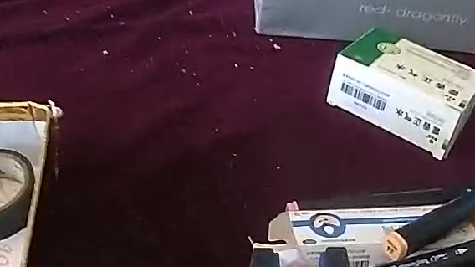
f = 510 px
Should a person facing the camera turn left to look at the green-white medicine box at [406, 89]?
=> yes
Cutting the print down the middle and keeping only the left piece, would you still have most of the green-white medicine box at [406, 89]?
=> no
